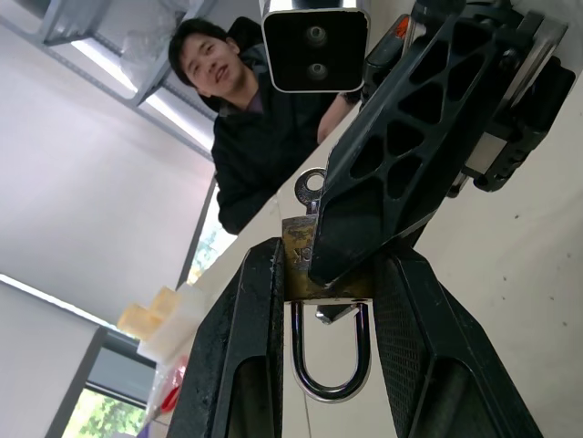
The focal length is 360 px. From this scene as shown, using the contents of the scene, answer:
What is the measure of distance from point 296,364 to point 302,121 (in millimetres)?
900

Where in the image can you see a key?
(310, 187)

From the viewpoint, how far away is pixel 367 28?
0.443 ft

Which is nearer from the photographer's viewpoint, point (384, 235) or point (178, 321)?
point (384, 235)

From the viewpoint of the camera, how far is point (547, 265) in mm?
224

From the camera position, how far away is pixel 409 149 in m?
0.081

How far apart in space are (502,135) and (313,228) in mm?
65

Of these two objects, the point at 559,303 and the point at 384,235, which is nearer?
the point at 384,235

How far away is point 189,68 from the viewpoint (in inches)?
39.37

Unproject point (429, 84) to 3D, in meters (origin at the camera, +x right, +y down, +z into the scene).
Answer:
(0.032, -0.032, 0.083)

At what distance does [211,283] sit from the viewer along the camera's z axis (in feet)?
2.403

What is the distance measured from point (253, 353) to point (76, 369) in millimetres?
938

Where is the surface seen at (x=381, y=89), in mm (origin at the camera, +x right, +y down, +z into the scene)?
(23, -33, 91)

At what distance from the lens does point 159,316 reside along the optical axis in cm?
63.0

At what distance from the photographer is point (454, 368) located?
0.061 m

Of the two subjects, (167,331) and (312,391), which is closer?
(312,391)

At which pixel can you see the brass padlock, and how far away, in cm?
(297, 267), 9.4 cm

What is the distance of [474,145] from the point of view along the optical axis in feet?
0.278

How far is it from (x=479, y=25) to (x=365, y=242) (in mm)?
59
